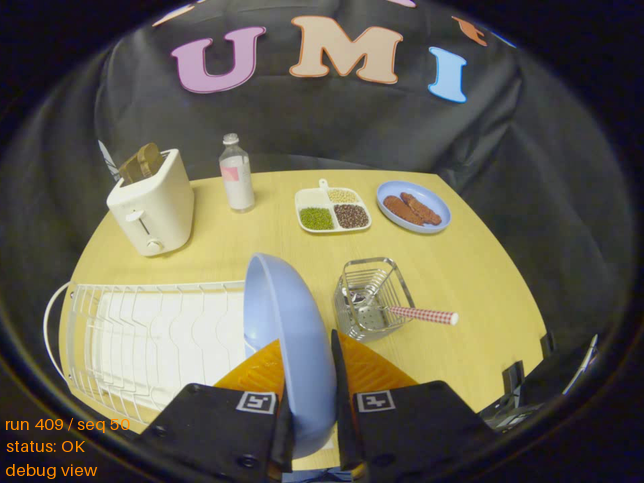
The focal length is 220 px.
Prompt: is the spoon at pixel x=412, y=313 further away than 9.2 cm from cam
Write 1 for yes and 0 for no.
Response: 1

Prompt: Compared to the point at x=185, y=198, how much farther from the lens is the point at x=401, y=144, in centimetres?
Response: 30.4

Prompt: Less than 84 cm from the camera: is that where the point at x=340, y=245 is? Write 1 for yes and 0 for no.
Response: 1

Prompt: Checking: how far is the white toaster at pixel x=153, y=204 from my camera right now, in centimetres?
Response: 28.6

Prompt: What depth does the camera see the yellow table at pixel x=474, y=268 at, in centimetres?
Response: 43.0

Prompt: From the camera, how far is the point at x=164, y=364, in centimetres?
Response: 20.9

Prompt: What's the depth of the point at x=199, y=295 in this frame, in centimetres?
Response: 31.0

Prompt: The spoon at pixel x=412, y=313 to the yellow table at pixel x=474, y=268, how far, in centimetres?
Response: 34.6

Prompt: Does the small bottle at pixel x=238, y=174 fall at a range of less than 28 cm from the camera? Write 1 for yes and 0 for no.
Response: 0

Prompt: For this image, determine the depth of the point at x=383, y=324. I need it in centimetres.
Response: 30.4

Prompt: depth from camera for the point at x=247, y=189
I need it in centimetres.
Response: 44.8

